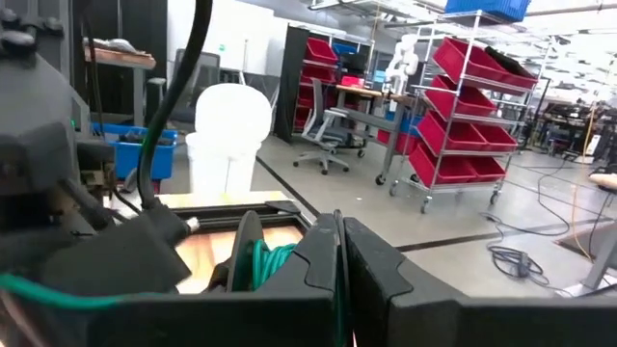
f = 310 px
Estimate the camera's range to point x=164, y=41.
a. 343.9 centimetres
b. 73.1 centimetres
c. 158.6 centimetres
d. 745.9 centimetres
a.
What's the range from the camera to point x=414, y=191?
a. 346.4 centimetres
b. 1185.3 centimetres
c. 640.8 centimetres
a.
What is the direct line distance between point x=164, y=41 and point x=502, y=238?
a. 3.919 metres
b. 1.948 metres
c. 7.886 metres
a.
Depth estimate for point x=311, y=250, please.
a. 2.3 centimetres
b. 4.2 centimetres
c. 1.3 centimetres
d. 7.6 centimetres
d.
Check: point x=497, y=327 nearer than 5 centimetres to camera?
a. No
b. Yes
b.
